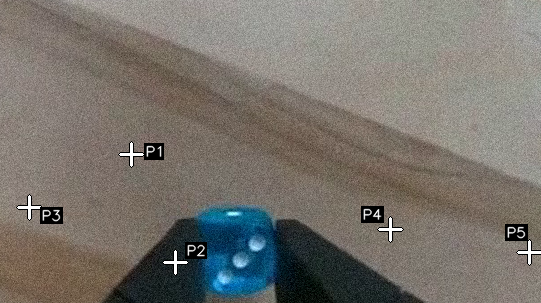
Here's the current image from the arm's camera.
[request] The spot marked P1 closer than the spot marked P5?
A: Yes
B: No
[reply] A
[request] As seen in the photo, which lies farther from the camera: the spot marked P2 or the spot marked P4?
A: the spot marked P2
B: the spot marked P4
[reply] B
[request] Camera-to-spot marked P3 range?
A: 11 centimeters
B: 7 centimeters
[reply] A
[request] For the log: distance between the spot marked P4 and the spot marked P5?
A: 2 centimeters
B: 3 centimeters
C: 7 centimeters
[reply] B
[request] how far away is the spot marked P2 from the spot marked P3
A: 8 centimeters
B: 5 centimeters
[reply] B
